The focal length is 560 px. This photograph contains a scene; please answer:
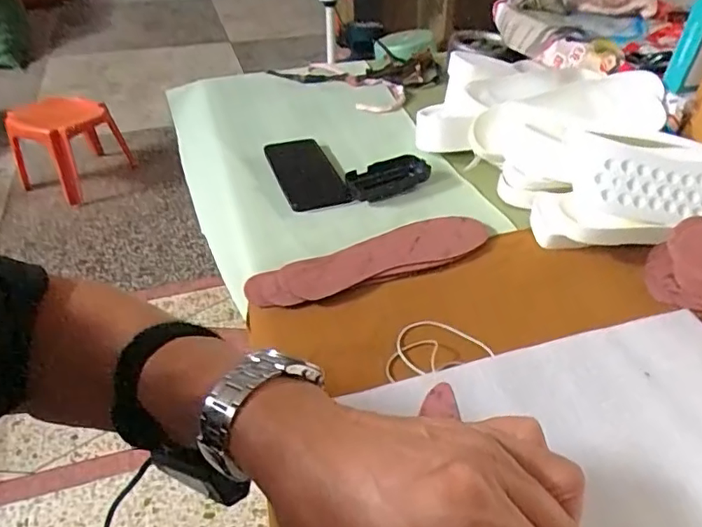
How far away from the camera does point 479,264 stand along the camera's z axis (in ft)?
1.95

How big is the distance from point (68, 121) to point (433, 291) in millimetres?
1655

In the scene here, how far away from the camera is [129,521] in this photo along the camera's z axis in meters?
1.10

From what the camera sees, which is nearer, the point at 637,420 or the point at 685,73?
the point at 637,420

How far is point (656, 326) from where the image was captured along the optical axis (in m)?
0.51

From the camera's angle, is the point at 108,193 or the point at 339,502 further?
the point at 108,193

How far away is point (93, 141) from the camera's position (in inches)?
86.42

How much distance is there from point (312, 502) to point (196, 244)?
5.079 feet

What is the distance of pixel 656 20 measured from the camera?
37.44 inches

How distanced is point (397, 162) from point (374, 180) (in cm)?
4.2

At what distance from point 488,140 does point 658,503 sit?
1.492 feet

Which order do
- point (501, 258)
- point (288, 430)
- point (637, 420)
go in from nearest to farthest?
point (288, 430) < point (637, 420) < point (501, 258)

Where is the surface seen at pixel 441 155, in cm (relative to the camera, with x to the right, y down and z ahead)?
(12.4, -14.7, 75.9)

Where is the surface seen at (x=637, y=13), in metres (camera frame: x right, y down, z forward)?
(0.500, -0.436, 0.966)

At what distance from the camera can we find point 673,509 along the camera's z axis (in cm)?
38.8

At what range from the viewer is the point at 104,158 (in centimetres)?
226.1

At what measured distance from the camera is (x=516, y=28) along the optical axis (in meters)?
1.00

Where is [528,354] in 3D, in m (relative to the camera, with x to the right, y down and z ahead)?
(0.156, 0.079, 0.486)

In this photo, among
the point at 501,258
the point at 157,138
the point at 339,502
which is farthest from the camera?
the point at 157,138

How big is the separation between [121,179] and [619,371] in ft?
6.54

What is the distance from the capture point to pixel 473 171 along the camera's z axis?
28.98 inches

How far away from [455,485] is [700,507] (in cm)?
28.2
